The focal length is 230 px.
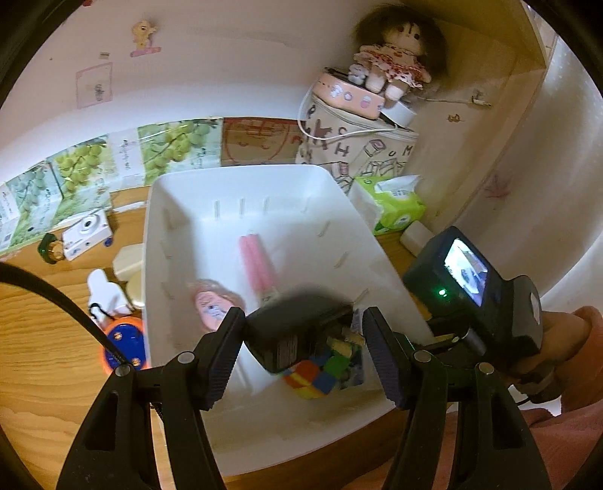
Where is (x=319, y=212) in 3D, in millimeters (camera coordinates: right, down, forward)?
(26, -61, 356)

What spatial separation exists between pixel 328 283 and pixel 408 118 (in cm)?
33.7

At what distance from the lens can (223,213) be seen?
324 millimetres

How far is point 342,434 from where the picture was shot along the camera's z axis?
12.3 cm

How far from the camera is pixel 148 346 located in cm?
12.9

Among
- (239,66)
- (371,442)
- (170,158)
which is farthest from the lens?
(170,158)

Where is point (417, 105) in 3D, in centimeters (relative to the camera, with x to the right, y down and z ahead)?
(21.9, -27.9, 33.7)

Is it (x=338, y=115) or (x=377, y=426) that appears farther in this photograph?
(x=338, y=115)

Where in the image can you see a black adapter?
(297, 336)

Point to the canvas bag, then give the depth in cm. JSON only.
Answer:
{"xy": [362, 150], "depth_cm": 35.0}

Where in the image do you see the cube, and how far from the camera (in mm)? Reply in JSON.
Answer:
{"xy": [314, 376], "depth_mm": 176}

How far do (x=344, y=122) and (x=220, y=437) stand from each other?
0.43 m

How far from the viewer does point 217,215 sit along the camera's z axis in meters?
0.32

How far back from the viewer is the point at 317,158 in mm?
388

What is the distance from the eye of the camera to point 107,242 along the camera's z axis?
0.824 feet

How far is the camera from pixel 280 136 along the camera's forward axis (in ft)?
1.40

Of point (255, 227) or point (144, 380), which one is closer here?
point (144, 380)

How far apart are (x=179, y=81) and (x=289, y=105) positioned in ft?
0.68

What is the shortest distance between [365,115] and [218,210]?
28.0 cm

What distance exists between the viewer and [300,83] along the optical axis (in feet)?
1.12
